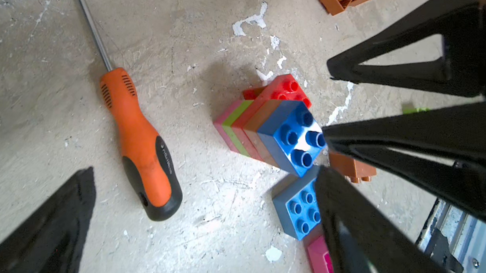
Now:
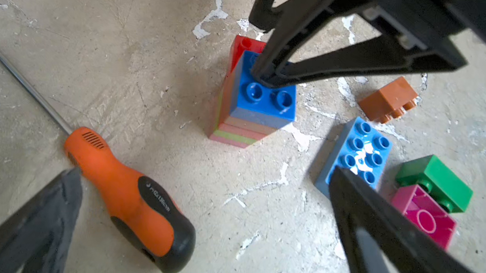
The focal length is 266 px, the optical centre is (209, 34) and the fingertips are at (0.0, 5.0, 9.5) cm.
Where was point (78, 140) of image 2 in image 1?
[117, 80]
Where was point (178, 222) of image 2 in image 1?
[175, 186]
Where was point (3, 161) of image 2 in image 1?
[41, 59]
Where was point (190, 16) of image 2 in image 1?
[235, 9]
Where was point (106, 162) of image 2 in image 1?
[134, 110]
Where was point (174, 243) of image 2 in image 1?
[168, 201]
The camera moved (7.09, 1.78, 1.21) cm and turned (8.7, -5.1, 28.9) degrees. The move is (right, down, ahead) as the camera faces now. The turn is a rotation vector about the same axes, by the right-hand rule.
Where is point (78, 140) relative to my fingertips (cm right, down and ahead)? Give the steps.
In image 1: (117, 80)
Lens distortion: small
Corrected for the turn = (117, 80) rotated by (-8.7, 5.1, -28.9) degrees = (182, 155)
Shift in x = 182 − 78 = 104 px
Pixels from centre = 182 − 209 = -27 px
Depth = (focal length × move right − pixels from centre × move ahead) ÷ shift = (266 × 7.09 − (-27) × 1.21) ÷ 104 = (1885.94 − (-32.67)) ÷ 104 = 1918.61 ÷ 104 = 18.4 cm
Right of the camera ≈ -9.1 cm
Down from the camera ≈ 7.0 cm
From the fingertips = (right, down, depth) − fingertips = (-9.1, 7.0, 18.4) − (0.0, 5.0, 9.5) = (-9.1, 2.0, 8.9) cm
Between the fingers? no
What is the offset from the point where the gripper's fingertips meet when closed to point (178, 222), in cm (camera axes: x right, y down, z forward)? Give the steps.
In image 1: (175, 186)
Lens distortion: small
Corrected for the turn = (175, 186) rotated by (-8.7, 5.1, -28.9) degrees = (293, 236)
Shift in x = 293 − 178 = 115 px
Pixels from centre = 293 − 209 = 84 px
Depth = (focal length × move right − pixels from centre × move ahead) ÷ shift = (266 × 7.09 − 84 × 1.21) ÷ 115 = (1885.94 − 101.64) ÷ 115 = 1784.3 ÷ 115 = 15.5 cm
Right of the camera ≈ -1.8 cm
Down from the camera ≈ 10.3 cm
From the fingertips = (right, down, depth) − fingertips = (-1.8, 10.3, 15.5) − (0.0, 5.0, 9.5) = (-1.8, 5.3, 6.0) cm
Between the fingers? no
